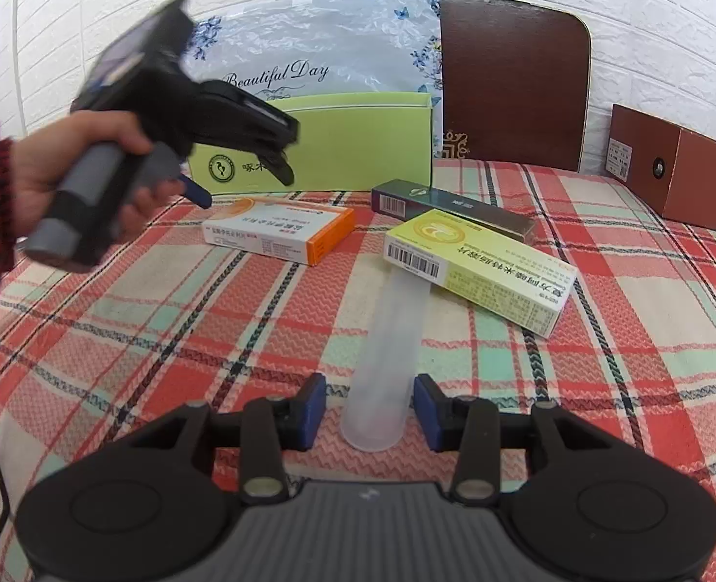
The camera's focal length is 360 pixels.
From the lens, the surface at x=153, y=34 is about 15.2 cm away.
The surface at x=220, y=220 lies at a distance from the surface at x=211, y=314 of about 10.5 cm.
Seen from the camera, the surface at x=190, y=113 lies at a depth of 19.5 cm.
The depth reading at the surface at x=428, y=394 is 11.3 cm.
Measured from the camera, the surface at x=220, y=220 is 28.8 cm away.
